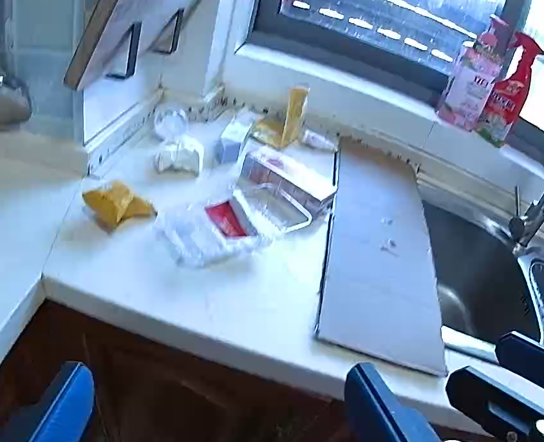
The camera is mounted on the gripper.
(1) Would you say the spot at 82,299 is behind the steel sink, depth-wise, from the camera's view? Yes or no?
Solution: no
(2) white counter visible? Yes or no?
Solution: yes
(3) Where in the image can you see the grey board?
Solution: 382,253
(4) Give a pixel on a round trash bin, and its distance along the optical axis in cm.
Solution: I can't find the round trash bin in this picture.
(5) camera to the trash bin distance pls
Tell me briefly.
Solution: I can't find the trash bin in this picture.
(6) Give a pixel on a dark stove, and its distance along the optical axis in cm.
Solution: I can't tell, because I don't see any dark stove.
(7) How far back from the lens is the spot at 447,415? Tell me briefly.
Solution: Measured from the camera, the spot at 447,415 is 37.7 centimeters away.
